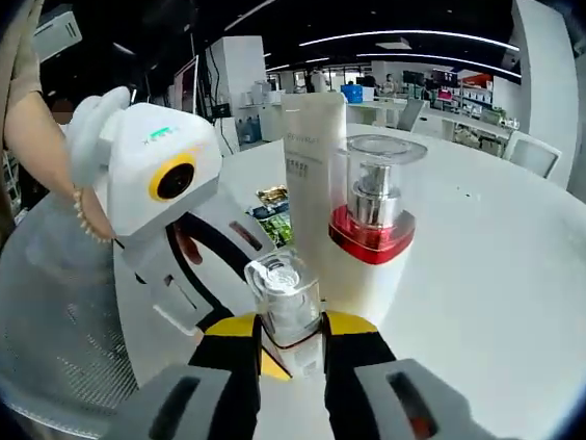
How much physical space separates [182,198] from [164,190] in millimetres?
19

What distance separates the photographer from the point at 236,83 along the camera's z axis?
3.756 metres

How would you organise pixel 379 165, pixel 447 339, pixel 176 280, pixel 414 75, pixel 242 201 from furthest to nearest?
1. pixel 414 75
2. pixel 242 201
3. pixel 447 339
4. pixel 176 280
5. pixel 379 165

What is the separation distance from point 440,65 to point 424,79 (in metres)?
0.946

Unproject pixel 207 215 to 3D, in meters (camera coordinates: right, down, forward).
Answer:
(-0.057, -0.003, 0.138)

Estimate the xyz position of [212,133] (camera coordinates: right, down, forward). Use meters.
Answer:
(-0.039, -0.042, 0.096)

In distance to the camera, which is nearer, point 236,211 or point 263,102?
point 236,211

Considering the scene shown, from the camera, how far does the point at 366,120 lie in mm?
2616

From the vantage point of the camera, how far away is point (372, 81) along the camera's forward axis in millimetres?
4074

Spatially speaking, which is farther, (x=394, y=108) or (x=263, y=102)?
(x=263, y=102)

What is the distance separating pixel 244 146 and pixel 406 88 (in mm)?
3839

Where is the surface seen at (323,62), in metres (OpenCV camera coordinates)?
(0.776, -3.940, 4.430)

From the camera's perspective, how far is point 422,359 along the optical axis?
0.136m

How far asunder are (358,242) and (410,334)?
0.142 m

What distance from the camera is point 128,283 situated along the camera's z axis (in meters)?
0.242

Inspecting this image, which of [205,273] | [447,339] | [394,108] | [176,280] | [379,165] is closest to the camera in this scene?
[379,165]

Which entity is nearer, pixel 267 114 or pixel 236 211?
pixel 236 211

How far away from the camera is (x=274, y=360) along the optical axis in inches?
4.48

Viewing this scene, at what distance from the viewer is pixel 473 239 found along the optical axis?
246 millimetres

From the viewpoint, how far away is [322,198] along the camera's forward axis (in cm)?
12.4

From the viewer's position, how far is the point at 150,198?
0.283ft

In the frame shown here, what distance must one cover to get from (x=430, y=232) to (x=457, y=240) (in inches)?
1.81

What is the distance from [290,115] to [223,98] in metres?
4.727
